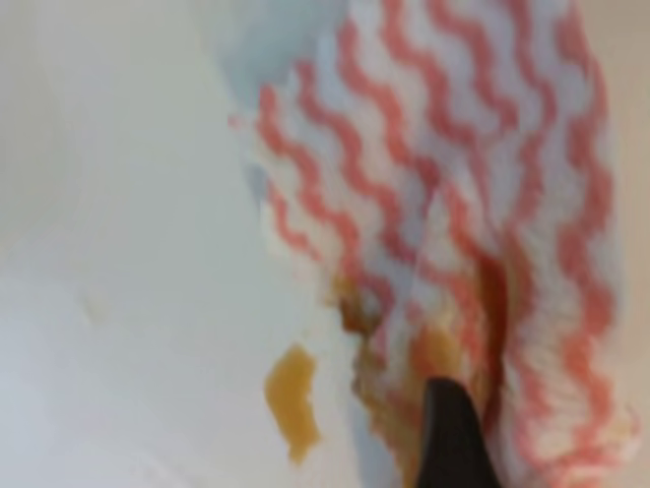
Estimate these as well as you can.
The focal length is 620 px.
(1) please estimate depth for the point at (30, 203)
Solution: 202mm
(2) How far from the camera would you say the point at (247, 198) is?
Solution: 192mm
(3) The point at (114, 77) — depth?
Solution: 193mm
(4) Along the viewing direction, how far away is the point at (133, 334)?
Solution: 202mm
(5) What's the range from the camera to the point at (220, 424)?
Solution: 201mm
(6) The point at (253, 166): more than 300mm from the lens or not? Reply YES or NO.
Solution: NO
